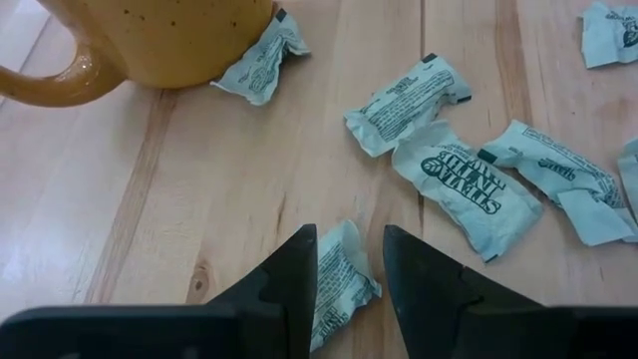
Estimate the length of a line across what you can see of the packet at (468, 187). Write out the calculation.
Real span ≈ 5.4 cm
Edge pixels: (414, 131), (518, 239)
Apparent span = sqrt((518 - 414)^2 + (239 - 131)^2) = 150 px
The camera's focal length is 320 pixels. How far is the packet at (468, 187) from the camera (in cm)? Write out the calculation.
Distance from the camera = focal length * real span / apparent span = 320 * 5.4 / 150 = 11.5 cm
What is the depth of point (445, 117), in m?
0.139
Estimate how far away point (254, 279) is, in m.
0.067
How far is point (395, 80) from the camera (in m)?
0.149
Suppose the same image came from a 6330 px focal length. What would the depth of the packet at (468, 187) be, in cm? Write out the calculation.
Distance from the camera = focal length * real span / apparent span = 6330 * 5.4 / 150 = 227.9 cm
